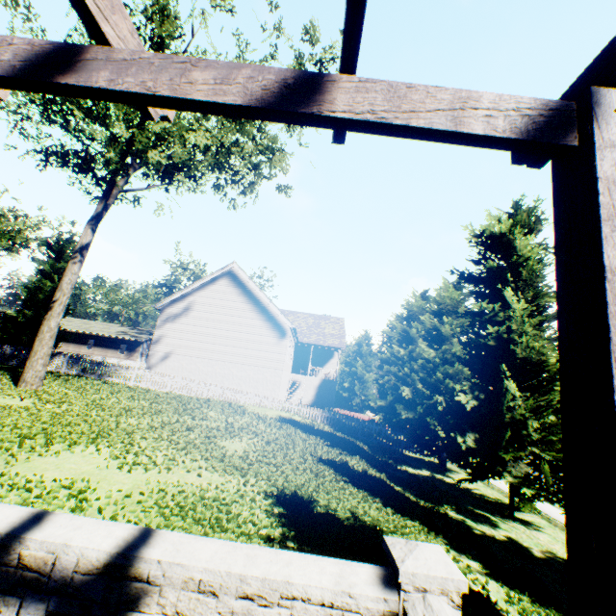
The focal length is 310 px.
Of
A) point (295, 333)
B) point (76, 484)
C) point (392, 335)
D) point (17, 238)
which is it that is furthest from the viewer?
point (17, 238)

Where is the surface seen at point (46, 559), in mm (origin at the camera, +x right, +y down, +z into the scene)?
(-1786, 1721, 2105)

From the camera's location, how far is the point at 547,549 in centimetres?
860

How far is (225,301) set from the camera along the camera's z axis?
24219mm

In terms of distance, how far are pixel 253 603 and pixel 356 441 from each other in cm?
1676

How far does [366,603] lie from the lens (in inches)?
79.9

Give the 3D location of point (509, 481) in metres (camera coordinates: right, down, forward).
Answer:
(6.76, 5.83, 10.33)

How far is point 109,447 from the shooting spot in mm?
7430

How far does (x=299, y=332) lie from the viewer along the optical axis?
35.0 metres

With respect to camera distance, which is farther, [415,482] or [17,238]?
[17,238]

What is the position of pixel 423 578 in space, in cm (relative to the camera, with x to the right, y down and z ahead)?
(75, 177, 202)

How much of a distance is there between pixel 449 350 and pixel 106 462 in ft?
52.4

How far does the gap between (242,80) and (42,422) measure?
10697 mm

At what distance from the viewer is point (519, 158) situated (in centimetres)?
131

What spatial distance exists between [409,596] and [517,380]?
1224cm

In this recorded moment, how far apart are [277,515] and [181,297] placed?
21.0 meters

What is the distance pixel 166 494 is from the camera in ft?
19.2

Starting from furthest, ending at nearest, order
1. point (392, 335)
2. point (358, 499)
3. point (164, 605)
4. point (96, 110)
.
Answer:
point (392, 335)
point (96, 110)
point (358, 499)
point (164, 605)

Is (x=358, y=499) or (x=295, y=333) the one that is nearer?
(x=358, y=499)

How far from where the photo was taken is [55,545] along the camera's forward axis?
210 cm

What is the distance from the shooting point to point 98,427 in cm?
870

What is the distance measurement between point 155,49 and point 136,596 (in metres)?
18.0

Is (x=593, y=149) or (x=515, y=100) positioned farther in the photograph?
(x=515, y=100)
